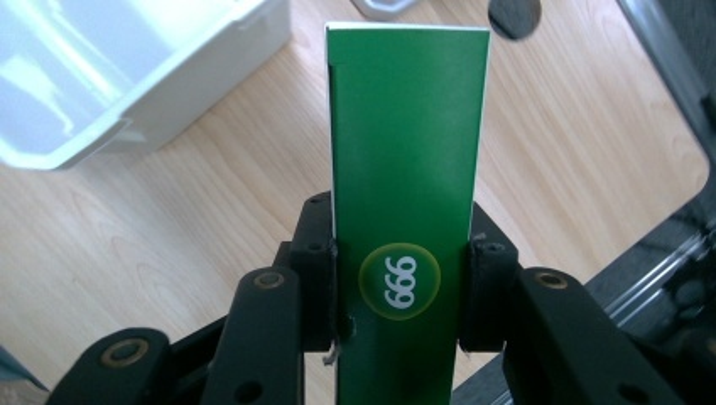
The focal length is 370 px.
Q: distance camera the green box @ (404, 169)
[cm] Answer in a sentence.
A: Looking through the camera, the green box @ (404, 169) is about 7.6 centimeters away.
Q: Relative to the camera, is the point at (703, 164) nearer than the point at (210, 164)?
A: No
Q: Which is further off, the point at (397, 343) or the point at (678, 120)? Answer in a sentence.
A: Of the point at (397, 343) and the point at (678, 120), the one sitting further away is the point at (678, 120).
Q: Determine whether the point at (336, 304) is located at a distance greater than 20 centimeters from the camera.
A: No
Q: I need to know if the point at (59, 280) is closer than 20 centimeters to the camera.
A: No
